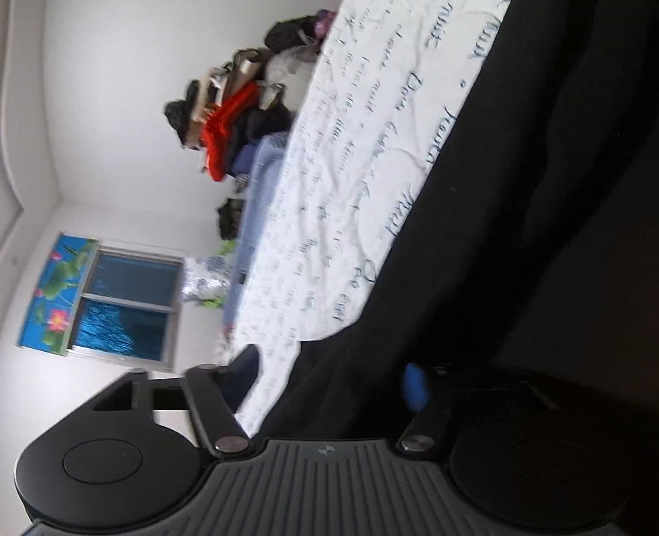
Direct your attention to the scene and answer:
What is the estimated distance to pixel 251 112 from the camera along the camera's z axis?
1766 mm

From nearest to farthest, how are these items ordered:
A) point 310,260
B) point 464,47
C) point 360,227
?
point 464,47
point 360,227
point 310,260

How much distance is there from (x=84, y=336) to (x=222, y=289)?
1.360 metres

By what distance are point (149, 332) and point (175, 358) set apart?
33.9 centimetres

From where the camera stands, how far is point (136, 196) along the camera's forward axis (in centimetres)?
283.8

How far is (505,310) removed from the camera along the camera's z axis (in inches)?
4.00

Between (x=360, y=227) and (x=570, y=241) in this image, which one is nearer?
(x=570, y=241)

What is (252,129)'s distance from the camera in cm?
175.7

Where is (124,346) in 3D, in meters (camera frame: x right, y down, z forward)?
(-1.717, 0.642, 2.198)

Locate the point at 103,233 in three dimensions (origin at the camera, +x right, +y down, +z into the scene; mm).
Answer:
(-2351, -376, 2690)

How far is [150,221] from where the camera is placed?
9.807ft

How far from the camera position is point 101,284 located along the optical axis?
7.964 ft

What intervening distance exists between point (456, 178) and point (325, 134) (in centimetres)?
30.4

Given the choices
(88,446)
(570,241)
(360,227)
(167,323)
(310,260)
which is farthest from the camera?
(167,323)

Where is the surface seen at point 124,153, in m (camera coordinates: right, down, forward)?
(-1.946, -1.107, 2.424)

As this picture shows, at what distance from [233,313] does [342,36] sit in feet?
4.756

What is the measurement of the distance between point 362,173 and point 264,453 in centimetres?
23.8

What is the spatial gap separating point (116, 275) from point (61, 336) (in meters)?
0.822

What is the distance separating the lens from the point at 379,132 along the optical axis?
23.6 cm

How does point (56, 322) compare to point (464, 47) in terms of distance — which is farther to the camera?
point (56, 322)

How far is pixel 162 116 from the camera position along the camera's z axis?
2.245 m

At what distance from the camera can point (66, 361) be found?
6.106ft

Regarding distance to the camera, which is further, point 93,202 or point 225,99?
point 93,202
